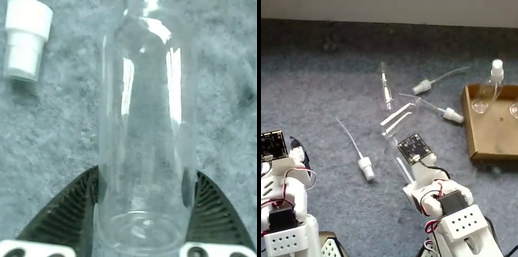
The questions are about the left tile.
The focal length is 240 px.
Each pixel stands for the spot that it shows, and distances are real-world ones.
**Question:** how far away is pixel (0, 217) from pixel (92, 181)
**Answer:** Somewhere around 2.5 in.

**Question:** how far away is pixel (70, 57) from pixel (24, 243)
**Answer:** Somewhere around 4.1 in.

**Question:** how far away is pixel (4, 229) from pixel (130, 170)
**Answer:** Somewhere around 3.2 in.

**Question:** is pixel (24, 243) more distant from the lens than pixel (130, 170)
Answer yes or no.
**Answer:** no

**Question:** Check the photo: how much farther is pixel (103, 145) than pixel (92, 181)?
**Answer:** Around 0.8 in, I think.

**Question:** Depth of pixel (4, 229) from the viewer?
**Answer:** I'd estimate 5.6 in.

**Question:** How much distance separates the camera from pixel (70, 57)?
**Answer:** The depth is 5.8 in.

